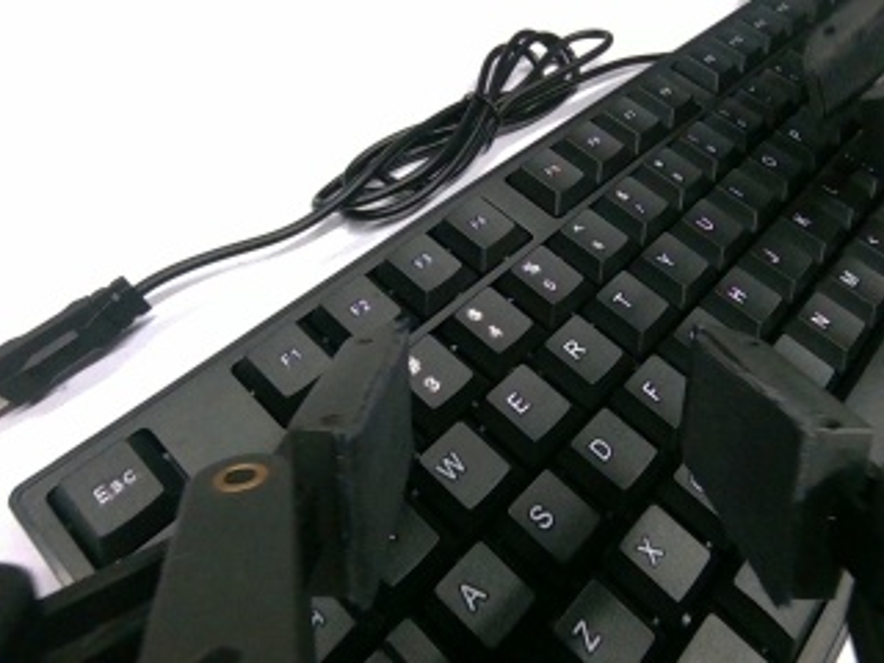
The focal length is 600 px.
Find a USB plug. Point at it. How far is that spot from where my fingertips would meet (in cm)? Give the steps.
Where the fingertips would meet: pixel (548, 371), depth: about 11.4 cm
USB plug: pixel (42, 354), depth: about 13.2 cm
Ahead = object depth - fingertip depth = 13.2 - 11.4 = 1.8 cm
Right of the fingertips: about -11.0 cm
Down from the fingertips: about -0.2 cm
Distance = sqrt(ahead^2 + right^2 + down^2) = sqrt(1.8^2 + (-11.0)^2 + (-0.2)^2) = 11.1 cm
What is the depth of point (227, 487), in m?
0.07
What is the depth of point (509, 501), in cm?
11.8
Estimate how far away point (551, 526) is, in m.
0.11
